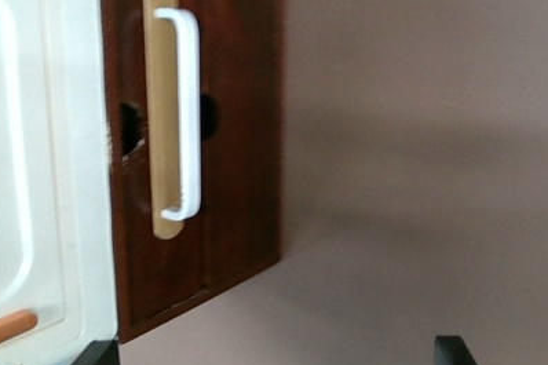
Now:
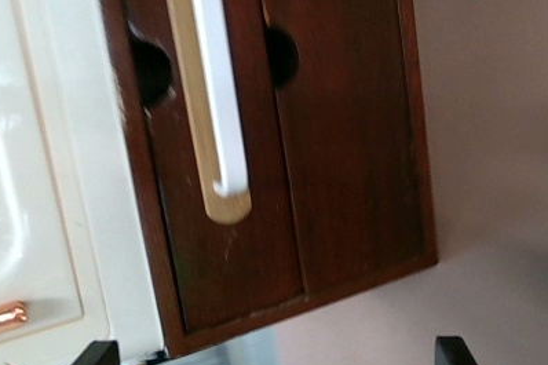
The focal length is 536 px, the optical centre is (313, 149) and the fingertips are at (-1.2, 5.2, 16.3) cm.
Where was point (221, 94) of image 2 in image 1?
[190, 148]
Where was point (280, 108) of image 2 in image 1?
[204, 154]
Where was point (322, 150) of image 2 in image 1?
[226, 184]
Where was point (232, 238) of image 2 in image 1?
[167, 250]
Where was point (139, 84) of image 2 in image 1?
[122, 138]
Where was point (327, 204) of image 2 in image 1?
[224, 222]
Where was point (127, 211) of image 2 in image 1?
[104, 233]
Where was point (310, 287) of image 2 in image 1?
[210, 283]
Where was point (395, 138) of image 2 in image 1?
[266, 174]
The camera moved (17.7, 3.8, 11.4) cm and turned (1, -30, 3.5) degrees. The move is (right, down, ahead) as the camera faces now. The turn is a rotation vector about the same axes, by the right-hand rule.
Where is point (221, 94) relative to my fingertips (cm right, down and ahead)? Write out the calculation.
Match in image 1: (190, 148)
Lens distortion: small
Corrected for the turn = (190, 148) rotated by (-1, 30, -3.5) degrees = (478, 156)
Parallax in x = 478 − 221 = 257 px
Pixels from centre = 478 − 313 = 165 px
Depth = (focal length × move right − pixels from centre × move ahead) ÷ parallax = (536 × 17.7 − 165 × 11.4) ÷ 257 = (9487.2 − 1881) ÷ 257 = 7606.2 ÷ 257 = 29.6 cm
Right of the camera = (x − centre x) × depth ÷ focal length = (221 − 313) × 29.6 ÷ 536 = -5.1 cm
Down from the camera = (y − centre y) × depth ÷ focal length = (94 − 149) × 29.6 ÷ 536 = -3.0 cm
From the fingertips = (right, down, depth) − fingertips = (-5.1, -3.0, 29.6) − (-1.2, 5.2, 16.3) = (-3.9, -8.2, 13.3) cm
Is that point where the fingertips would close? no
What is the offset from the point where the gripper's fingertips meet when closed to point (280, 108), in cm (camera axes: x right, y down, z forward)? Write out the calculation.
Match in image 1: (204, 154)
Lens distortion: small
Corrected for the turn = (204, 154) rotated by (-1, 30, -3.5) degrees = (493, 162)
Parallax in x = 493 − 280 = 213 px
Pixels from centre = 493 − 313 = 180 px
Depth = (focal length × move right − pixels from centre × move ahead) ÷ parallax = (536 × 17.7 − 180 × 11.4) ÷ 213 = (9487.2 − 2052) ÷ 213 = 7435.2 ÷ 213 = 34.9 cm
Right of the camera = (x − centre x) × depth ÷ focal length = (280 − 313) × 34.9 ÷ 536 = -2.1 cm
Down from the camera = (y − centre y) × depth ÷ focal length = (108 − 149) × 34.9 ÷ 536 = -2.7 cm
From the fingertips = (right, down, depth) − fingertips = (-2.1, -2.7, 34.9) − (-1.2, 5.2, 16.3) = (-0.9, -7.9, 18.6) cm
Is that point where the fingertips would close? no
